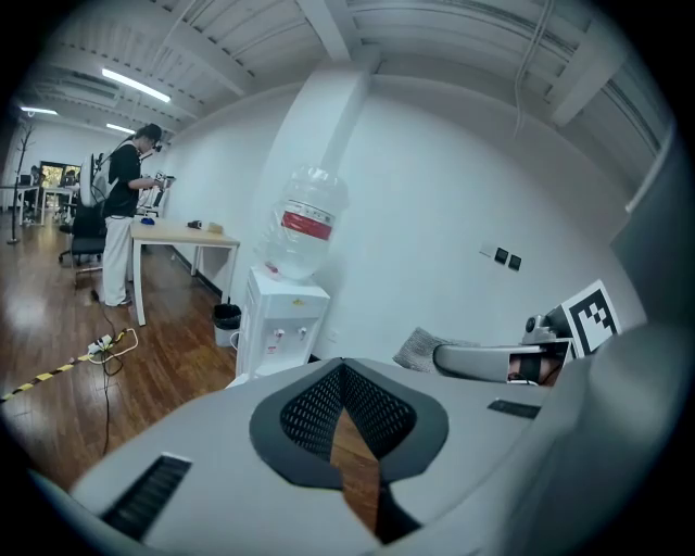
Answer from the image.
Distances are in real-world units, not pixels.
The vector from the spot at pixel (364, 332) to the spot at pixel (393, 351) has a length of 10.3 inches.
The range offset of the spot at pixel (202, 194) beyond the spot at pixel (393, 351) is 25.2 inches.
Of the two, the spot at pixel (446, 242) and the cloth at (420, 349), the farther is the spot at pixel (446, 242).
